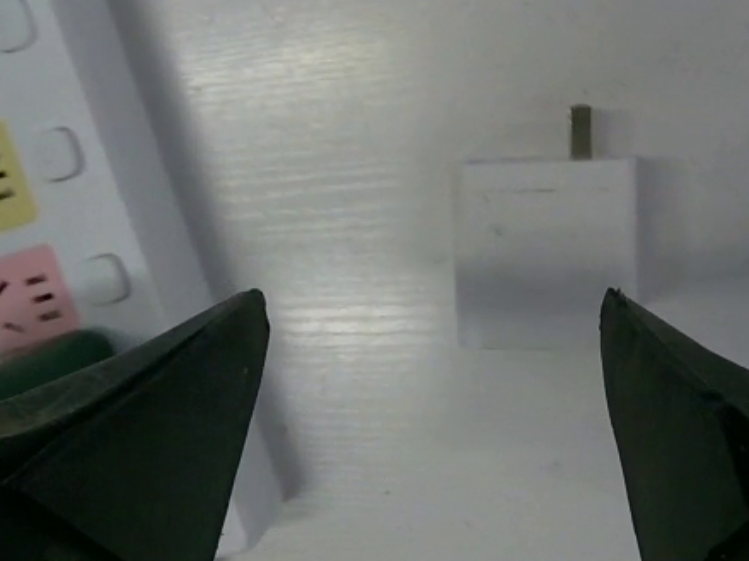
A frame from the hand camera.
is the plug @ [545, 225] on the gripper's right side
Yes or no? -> yes
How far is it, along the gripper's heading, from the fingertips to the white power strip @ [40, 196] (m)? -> 0.060 meters
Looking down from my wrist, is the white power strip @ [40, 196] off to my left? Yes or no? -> yes
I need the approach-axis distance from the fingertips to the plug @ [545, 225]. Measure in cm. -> 4.2 centimeters
